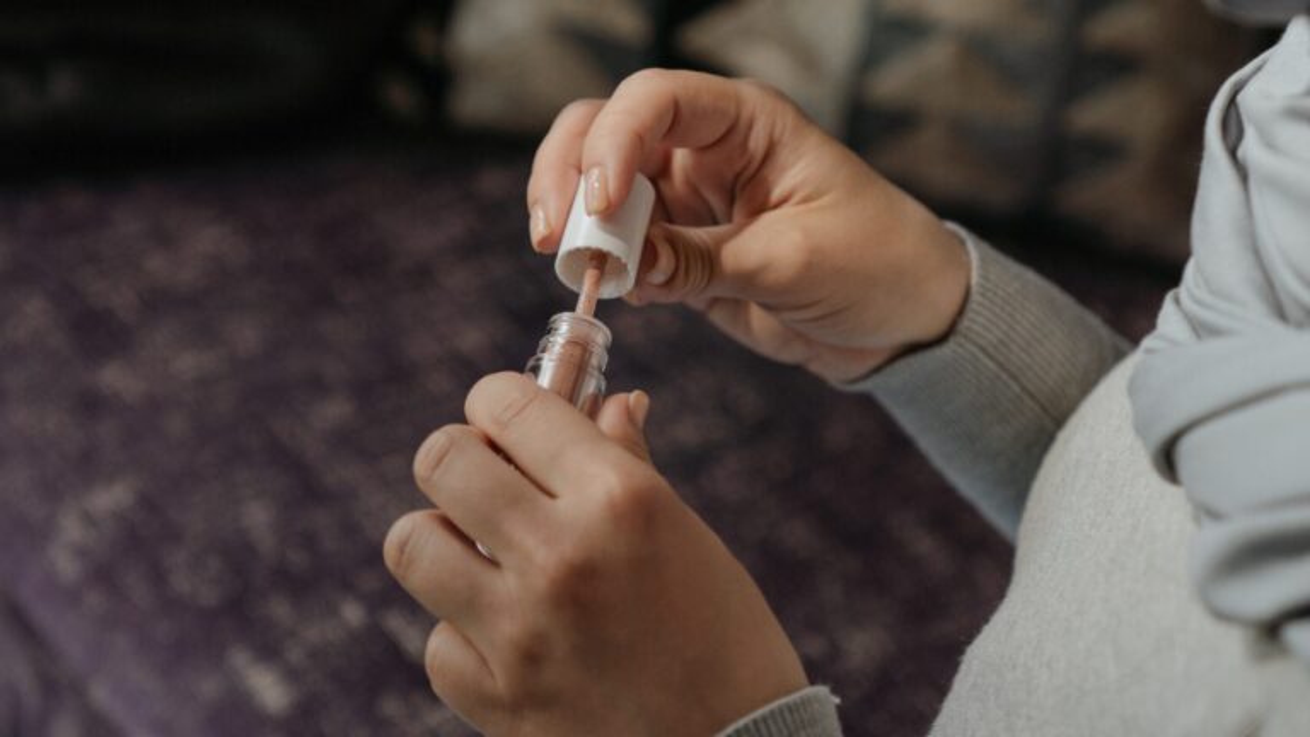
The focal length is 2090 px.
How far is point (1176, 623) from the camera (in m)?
0.48
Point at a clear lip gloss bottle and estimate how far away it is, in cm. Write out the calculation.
Position in the image: (594, 280)
Edge pixels: (562, 396), (638, 174)
Size in the image = √((638 - 562)² + (396 - 174)²) = 235 px
Actual size ≈ 6.3 cm
Depth = focal length · actual size / size in the image = 2090 · 6.3 / 235 = 56.0 cm
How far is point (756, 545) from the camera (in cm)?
84.7
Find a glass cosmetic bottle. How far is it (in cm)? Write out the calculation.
Position in the image: (573, 360)
Edge pixels: (567, 313), (584, 413)
Size in the image = √((584 - 567)² + (413 - 313)²) = 101 px
Actual size ≈ 2.7 cm
Depth = focal length · actual size / size in the image = 2090 · 2.7 / 101 = 55.9 cm
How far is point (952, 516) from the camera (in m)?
0.88
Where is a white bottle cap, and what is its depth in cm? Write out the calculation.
Position in the image: (606, 239)
Edge pixels: (570, 287), (649, 179)
Size in the image = √((649 - 570)² + (287 - 179)²) = 134 px
Actual size ≈ 3.6 cm
Depth = focal length · actual size / size in the image = 2090 · 3.6 / 134 = 56.1 cm
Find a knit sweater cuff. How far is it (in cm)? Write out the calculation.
Position in the image: (998, 381)
Edge pixels: (950, 480), (1046, 282)
Size in the image = √((1046 - 950)² + (480 - 282)²) = 220 px
Actual size ≈ 6.9 cm
Depth = focal length · actual size / size in the image = 2090 · 6.9 / 220 = 65.5 cm
